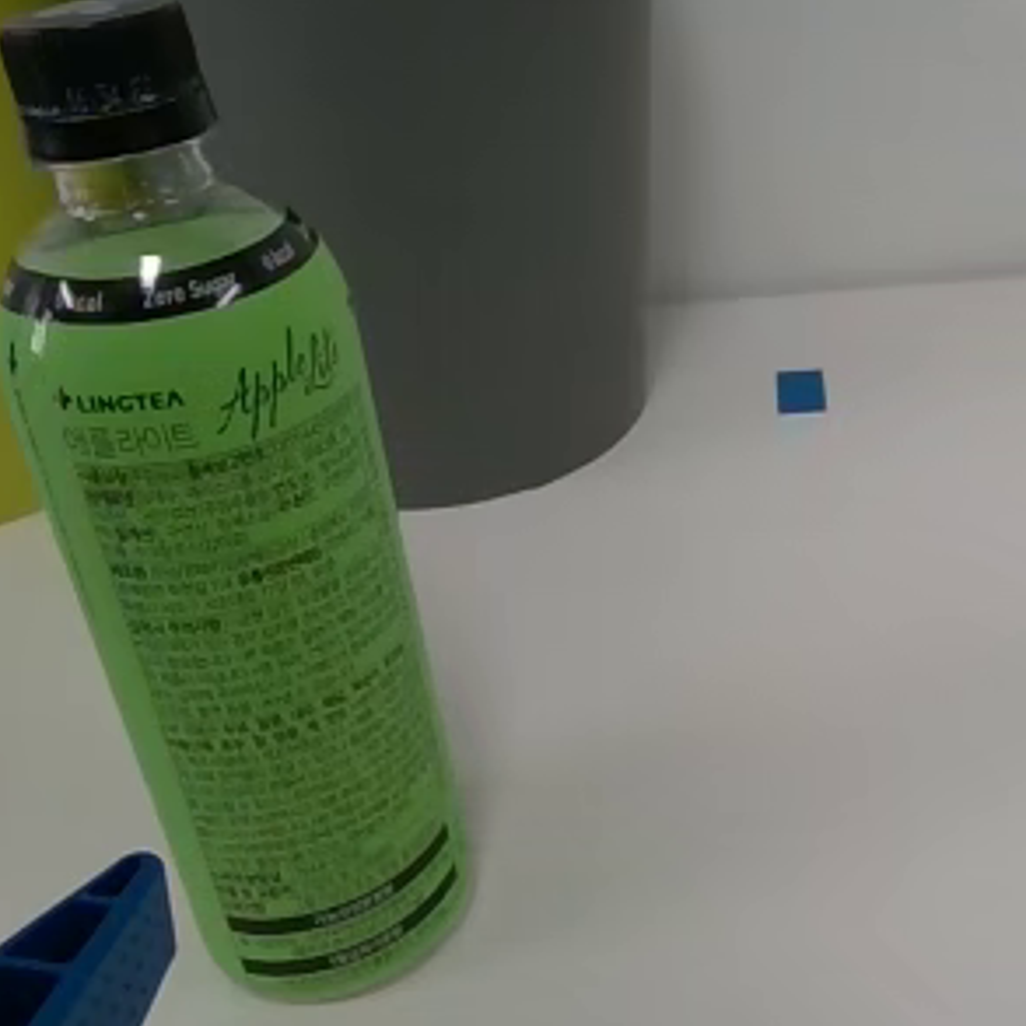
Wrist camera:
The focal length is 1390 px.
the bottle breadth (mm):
60
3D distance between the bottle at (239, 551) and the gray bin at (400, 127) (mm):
208
